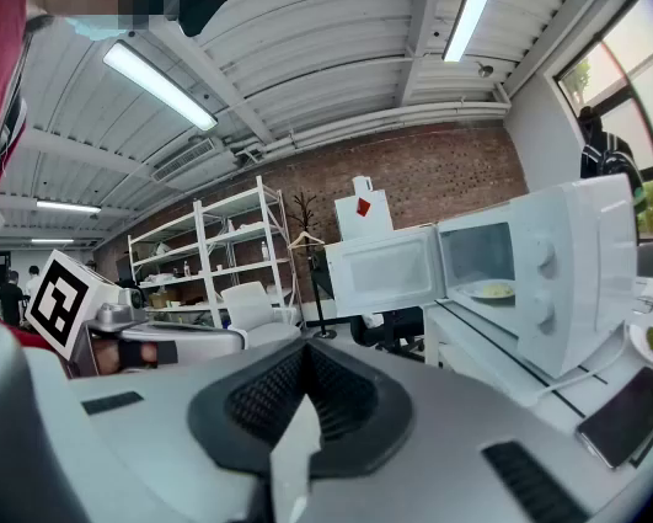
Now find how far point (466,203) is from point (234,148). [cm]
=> 325 centimeters
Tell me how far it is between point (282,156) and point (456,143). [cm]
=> 253 centimeters
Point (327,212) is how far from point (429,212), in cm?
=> 134 centimeters
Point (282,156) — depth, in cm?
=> 235 centimeters
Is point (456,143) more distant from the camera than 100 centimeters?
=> yes
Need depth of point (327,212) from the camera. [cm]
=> 241 centimeters
